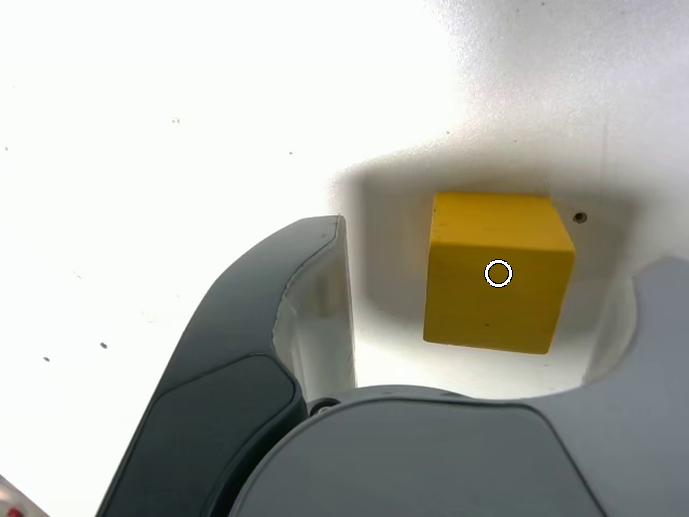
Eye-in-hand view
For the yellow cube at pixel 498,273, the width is 1.5 inches.
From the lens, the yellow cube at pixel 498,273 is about 4.6 inches away.
